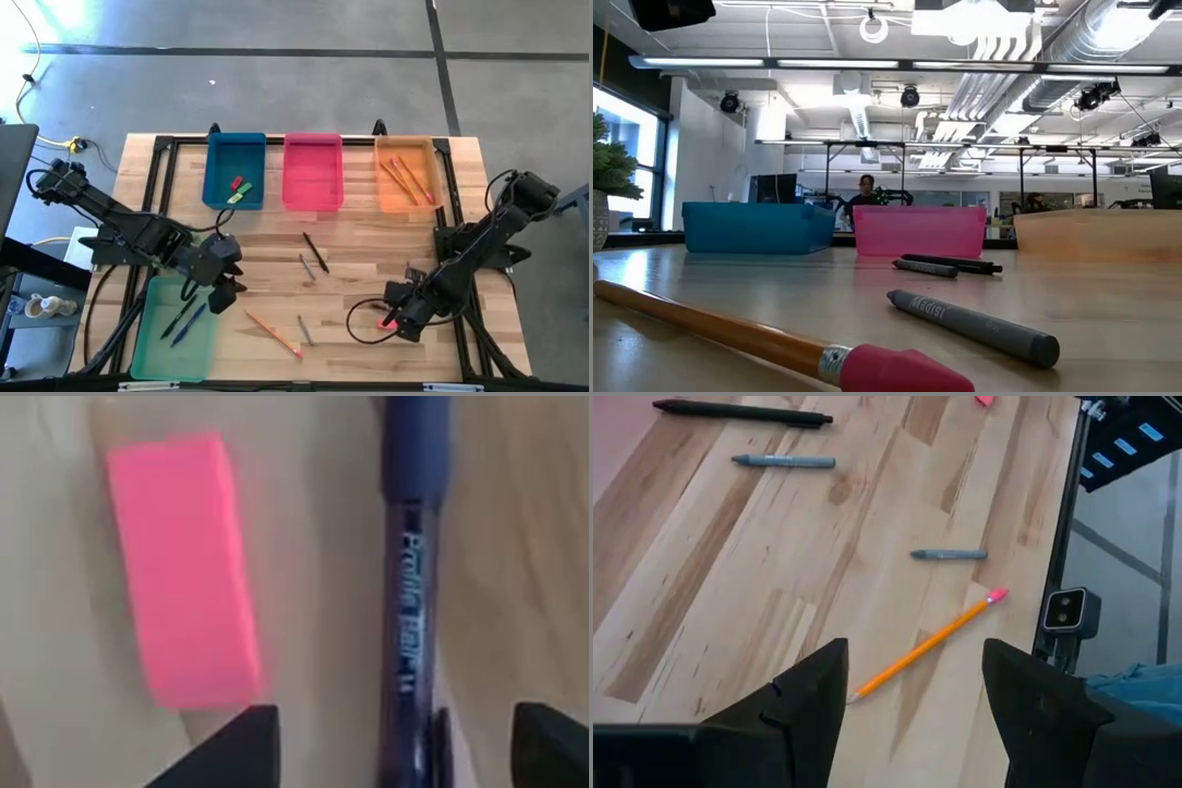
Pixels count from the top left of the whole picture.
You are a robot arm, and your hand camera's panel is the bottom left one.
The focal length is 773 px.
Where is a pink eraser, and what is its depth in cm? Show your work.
Pixel: (186, 565)
Endpoints: (163, 439), (215, 710)
Span in pixels = √((215 − 163)² + (710 − 439)²) = 276 px
Real span ≈ 5.0 cm
Distance from the camera = focal length × real span ÷ span in pixels = 773 × 5.0 ÷ 276 = 14.0 cm
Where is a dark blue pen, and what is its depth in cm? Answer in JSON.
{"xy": [407, 603], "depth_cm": 13.4}
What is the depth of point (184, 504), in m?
0.136
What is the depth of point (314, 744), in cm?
14.8
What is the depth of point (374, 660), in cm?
14.3
